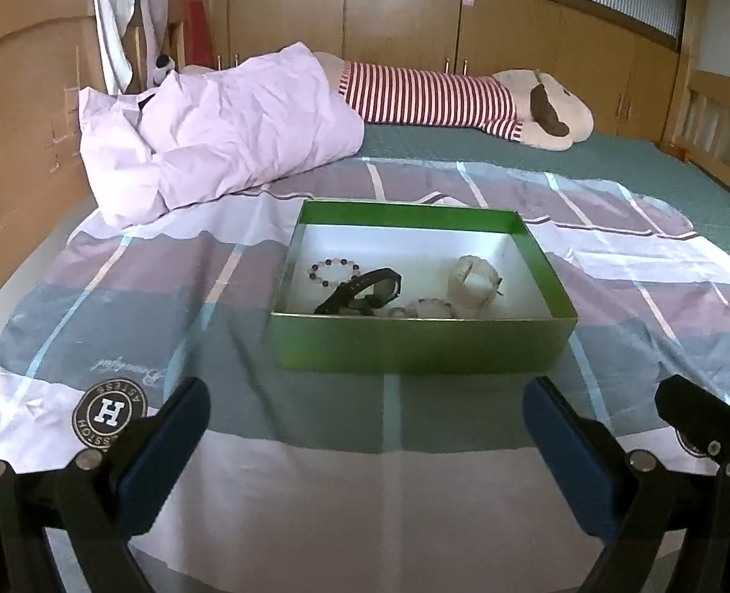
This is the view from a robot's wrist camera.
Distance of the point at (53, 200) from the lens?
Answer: Approx. 17.9 inches
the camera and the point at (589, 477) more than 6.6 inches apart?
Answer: No
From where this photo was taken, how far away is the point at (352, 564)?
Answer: Approx. 8.6 inches
